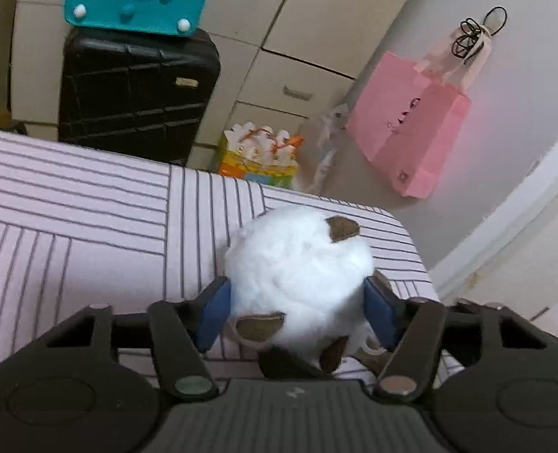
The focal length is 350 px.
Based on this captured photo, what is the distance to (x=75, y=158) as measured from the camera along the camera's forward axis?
204mm

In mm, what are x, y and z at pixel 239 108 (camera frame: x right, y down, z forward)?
(-124, -368, 1043)

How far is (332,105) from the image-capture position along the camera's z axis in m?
1.117

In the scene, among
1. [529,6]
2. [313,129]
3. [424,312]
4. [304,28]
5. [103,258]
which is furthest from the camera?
[313,129]

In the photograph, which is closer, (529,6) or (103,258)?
(103,258)

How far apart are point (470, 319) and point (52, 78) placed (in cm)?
104.4

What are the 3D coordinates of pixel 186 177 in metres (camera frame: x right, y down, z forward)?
(-0.066, -0.034, 0.241)

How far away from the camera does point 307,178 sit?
3.717 feet

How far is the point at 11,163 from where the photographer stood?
0.175m

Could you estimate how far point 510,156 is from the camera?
56.9cm

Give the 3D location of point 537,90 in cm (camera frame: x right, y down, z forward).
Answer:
(50.7, -25.9, 50.9)

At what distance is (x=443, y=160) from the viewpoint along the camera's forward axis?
0.704m

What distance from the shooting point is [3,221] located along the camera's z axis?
152mm

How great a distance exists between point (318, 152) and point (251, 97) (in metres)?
0.272

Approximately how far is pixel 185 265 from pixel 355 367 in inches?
4.66

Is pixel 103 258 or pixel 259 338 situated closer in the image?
pixel 259 338

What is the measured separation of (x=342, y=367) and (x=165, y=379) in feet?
0.504

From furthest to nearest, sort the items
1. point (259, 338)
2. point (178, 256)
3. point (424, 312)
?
point (178, 256), point (259, 338), point (424, 312)

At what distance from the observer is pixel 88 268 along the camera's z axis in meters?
0.165

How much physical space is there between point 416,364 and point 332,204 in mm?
234

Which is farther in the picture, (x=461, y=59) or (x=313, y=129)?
(x=313, y=129)

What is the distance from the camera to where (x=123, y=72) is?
24.05 inches

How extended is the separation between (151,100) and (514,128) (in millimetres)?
763
